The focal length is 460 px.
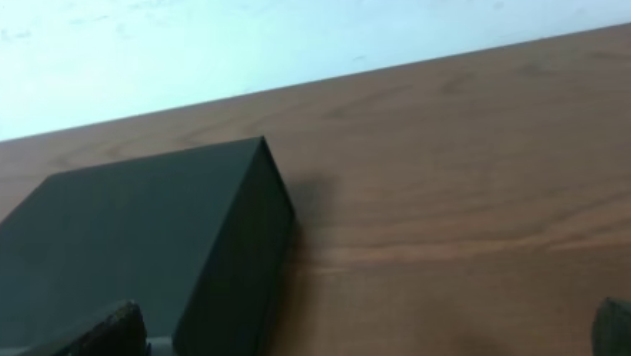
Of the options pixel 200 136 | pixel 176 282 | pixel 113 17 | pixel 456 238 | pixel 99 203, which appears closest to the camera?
pixel 176 282

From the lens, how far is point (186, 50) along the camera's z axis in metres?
0.670

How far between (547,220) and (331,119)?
276mm

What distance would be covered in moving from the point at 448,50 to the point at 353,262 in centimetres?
36.6

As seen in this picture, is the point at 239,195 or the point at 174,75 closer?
the point at 239,195

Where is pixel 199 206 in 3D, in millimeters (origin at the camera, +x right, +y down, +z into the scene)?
(-74, 18, 308)

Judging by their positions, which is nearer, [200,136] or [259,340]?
[259,340]

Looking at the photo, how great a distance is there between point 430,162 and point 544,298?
0.169m

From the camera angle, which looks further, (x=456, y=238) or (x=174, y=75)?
(x=174, y=75)

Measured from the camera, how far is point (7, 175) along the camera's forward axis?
2.176 ft

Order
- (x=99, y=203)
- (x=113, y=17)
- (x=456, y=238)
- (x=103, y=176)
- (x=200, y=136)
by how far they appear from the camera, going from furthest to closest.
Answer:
(x=113, y=17), (x=200, y=136), (x=103, y=176), (x=99, y=203), (x=456, y=238)

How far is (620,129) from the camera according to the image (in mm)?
365

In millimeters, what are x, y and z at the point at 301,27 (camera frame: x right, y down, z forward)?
(-17, -198, 612)

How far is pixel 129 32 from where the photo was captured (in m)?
0.673

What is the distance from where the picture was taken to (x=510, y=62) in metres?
0.515

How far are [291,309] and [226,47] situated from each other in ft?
1.445

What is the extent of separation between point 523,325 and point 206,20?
550 mm

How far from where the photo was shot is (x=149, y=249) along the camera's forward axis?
28.7 cm

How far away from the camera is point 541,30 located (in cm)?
54.6

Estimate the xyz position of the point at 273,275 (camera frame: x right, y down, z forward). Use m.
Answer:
(-0.030, 0.070, 0.344)

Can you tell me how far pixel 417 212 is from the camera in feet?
1.186

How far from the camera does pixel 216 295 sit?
26.9 cm

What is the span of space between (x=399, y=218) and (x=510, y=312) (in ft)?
0.390
